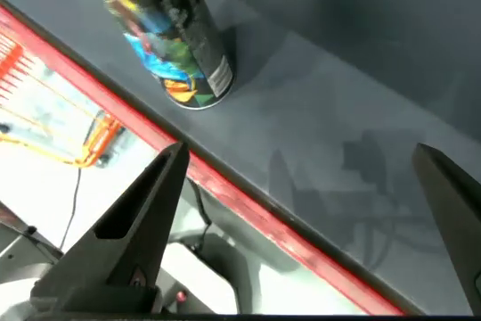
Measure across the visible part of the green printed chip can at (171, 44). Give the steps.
True size ≈ 6.2 cm
Endpoints: (142, 62), (212, 20)
Size in pixels = √((212 − 142)² + (62 − 20)²) = 82 px
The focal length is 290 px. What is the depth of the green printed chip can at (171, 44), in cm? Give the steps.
Distance = focal length × true size / size in pixels = 290 × 6.2 / 82 = 21.9 cm
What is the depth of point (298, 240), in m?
0.247
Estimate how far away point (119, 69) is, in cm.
29.8
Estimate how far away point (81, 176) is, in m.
1.259
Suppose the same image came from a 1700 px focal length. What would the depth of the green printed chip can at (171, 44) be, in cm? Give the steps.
Distance = focal length × true size / size in pixels = 1700 × 6.2 / 82 = 128.5 cm
